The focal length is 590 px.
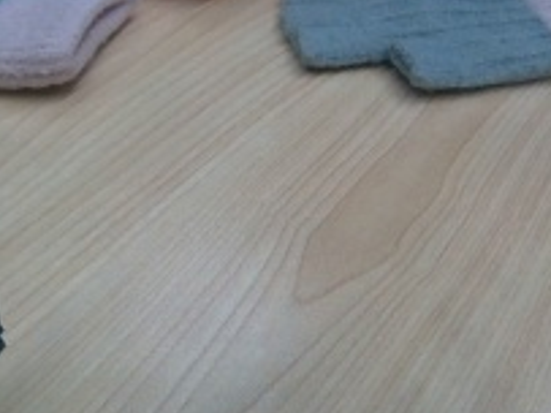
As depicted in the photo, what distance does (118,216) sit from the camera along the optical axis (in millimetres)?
175

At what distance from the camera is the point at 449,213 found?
0.599 feet

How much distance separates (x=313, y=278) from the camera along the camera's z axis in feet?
0.53

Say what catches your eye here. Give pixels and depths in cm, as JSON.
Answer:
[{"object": "pink cuff", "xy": [36, 31], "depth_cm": 22.2}]

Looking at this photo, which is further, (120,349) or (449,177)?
(449,177)

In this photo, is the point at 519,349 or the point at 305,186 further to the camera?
the point at 305,186

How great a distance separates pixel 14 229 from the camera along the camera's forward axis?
17.0 centimetres

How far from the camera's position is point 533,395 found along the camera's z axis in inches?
5.48

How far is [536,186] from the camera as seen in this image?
7.60 inches

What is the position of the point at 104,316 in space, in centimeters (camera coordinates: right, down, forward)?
(-4.4, 2.8, 14.9)

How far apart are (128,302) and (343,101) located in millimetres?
116

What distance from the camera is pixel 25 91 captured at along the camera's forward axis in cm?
22.4

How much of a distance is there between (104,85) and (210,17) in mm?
70

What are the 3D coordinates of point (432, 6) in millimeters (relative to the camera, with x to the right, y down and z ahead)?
(67, -85, 258)

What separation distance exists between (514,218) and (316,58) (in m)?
0.10

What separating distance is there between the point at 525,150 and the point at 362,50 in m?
0.07

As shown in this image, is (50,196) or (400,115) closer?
(50,196)

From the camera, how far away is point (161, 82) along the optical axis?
23.1 centimetres
